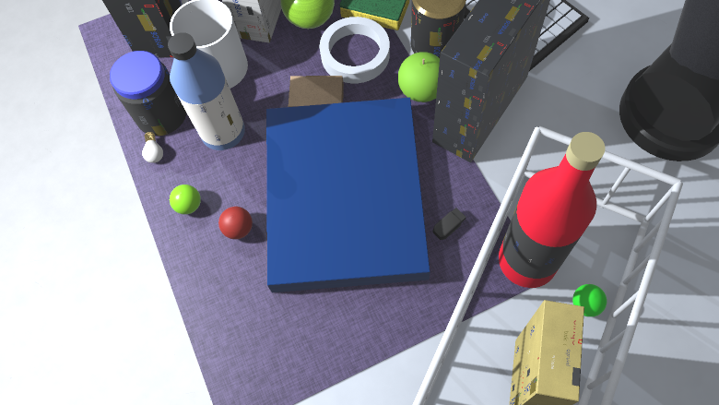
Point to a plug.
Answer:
(449, 224)

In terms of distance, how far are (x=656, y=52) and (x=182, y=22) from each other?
686mm

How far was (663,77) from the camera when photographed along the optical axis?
80.1 centimetres

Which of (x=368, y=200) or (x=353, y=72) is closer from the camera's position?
(x=368, y=200)

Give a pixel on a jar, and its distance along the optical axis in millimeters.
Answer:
(147, 92), 865 millimeters

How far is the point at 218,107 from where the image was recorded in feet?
2.801

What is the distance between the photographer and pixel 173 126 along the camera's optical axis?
37.24 inches

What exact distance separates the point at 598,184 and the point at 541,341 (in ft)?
1.106

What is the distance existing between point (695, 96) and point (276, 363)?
0.594 meters

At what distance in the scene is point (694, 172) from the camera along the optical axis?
891mm

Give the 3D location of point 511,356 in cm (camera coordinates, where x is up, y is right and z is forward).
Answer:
(-18.6, 18.3, 80.7)

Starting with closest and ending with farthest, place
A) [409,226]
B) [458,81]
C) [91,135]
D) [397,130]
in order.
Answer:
1. [458,81]
2. [409,226]
3. [397,130]
4. [91,135]

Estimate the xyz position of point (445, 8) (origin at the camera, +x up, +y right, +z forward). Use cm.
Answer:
(25.9, 11.5, 88.8)

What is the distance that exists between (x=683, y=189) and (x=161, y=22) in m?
0.748

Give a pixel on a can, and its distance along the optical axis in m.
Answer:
(436, 13), 0.886 m

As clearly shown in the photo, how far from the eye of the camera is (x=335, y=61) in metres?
0.965

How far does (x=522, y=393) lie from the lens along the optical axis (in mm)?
699

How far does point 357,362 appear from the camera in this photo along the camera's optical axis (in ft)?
2.669

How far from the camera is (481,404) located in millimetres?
787

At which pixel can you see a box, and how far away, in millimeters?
(548, 363), 625 millimeters
